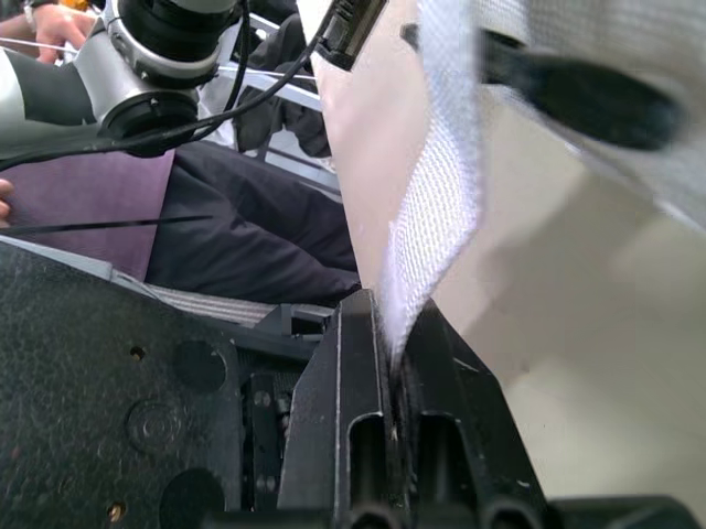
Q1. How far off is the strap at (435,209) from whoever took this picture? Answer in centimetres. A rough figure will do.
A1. 7 centimetres

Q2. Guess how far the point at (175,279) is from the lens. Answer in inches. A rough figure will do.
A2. 29 inches

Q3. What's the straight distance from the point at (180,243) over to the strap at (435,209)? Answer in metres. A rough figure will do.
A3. 0.73 metres

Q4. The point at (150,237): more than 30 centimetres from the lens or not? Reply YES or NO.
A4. YES

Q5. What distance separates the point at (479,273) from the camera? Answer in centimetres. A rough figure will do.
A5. 14 centimetres

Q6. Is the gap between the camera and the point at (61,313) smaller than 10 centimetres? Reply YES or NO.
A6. NO

